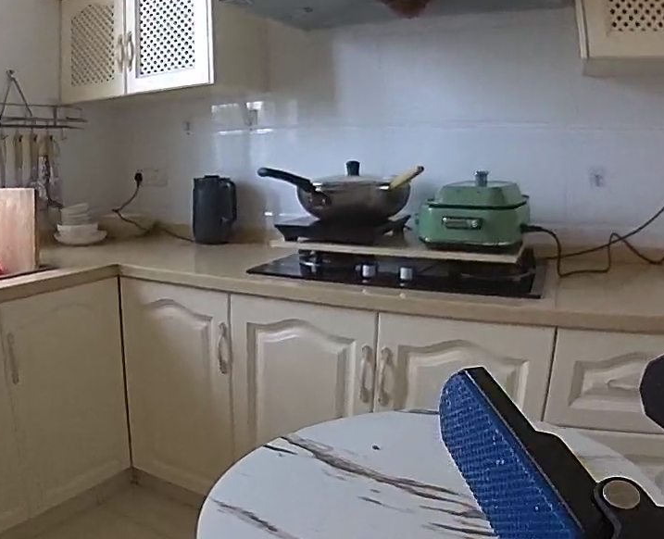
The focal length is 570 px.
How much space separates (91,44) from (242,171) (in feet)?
2.555

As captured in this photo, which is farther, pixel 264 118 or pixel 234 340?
pixel 264 118

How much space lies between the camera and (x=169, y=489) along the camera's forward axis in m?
1.829

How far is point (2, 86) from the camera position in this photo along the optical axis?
185.2cm

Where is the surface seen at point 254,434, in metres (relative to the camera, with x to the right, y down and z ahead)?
(-0.206, 0.470, 1.621)

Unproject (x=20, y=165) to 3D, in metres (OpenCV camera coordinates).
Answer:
(-1.155, -0.381, 1.961)

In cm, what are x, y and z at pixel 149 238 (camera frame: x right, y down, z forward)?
(-69.6, -11.5, 218.2)

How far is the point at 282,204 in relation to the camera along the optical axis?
211.6 cm

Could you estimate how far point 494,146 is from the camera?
179.7 centimetres

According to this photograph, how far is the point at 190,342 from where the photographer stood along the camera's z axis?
5.424 feet

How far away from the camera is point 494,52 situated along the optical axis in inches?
68.93

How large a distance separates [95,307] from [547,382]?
1.245 meters

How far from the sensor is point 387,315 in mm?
1388

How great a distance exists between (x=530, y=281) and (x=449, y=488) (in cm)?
84.8

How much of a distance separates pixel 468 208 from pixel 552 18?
79.5 centimetres

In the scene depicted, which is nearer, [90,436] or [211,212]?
[90,436]

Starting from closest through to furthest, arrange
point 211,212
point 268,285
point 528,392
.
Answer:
point 528,392, point 268,285, point 211,212

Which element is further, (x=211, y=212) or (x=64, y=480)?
(x=211, y=212)

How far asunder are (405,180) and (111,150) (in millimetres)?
1401

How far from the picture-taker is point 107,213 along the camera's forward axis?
7.600 feet

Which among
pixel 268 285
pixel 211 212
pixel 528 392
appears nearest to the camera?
pixel 528 392

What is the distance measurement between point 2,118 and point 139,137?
24.76 inches

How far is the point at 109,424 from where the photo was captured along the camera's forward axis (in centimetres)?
172.7
